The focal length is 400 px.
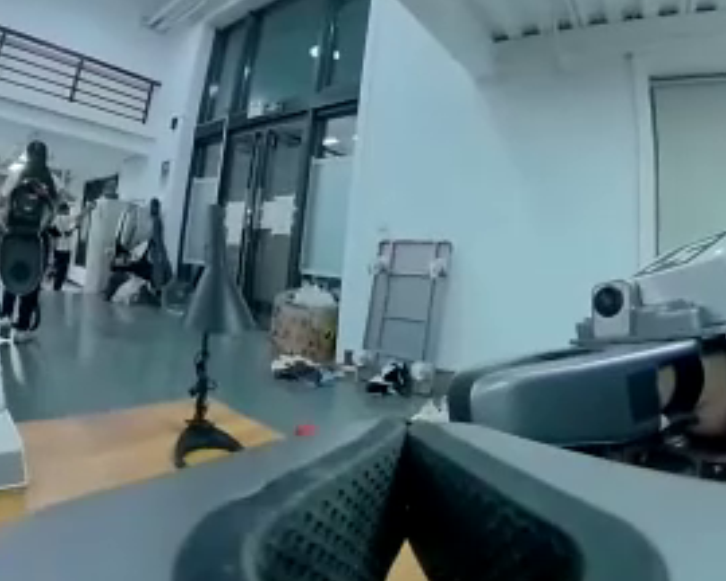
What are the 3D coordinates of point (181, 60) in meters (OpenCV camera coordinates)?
(-2.971, -3.551, 5.570)

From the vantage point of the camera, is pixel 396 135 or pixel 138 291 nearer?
pixel 396 135

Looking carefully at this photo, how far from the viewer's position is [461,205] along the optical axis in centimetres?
289.5

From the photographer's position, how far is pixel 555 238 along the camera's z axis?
8.296 feet

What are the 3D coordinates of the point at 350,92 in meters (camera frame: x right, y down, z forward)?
(-0.147, -1.982, 3.773)

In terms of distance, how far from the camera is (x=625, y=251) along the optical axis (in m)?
2.297

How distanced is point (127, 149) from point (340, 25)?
3881 millimetres

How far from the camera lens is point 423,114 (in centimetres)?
307.0

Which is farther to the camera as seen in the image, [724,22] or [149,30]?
[149,30]

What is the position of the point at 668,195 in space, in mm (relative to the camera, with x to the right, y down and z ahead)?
(2051, -589, 2243)

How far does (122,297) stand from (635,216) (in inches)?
235.80

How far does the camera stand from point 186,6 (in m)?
4.956

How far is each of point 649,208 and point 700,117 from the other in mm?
810

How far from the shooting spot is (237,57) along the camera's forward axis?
5.128 metres

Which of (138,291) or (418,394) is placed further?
(138,291)

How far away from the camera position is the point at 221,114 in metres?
5.261

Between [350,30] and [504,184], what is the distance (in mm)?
2727

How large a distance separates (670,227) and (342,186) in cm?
289.4

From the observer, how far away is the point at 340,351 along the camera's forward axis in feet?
11.320

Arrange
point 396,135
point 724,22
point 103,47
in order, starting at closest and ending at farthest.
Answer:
point 724,22 < point 396,135 < point 103,47

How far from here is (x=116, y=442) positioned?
0.796 m

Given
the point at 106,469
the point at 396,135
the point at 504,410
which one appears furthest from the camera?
the point at 396,135

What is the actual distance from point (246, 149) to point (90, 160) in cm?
287.7
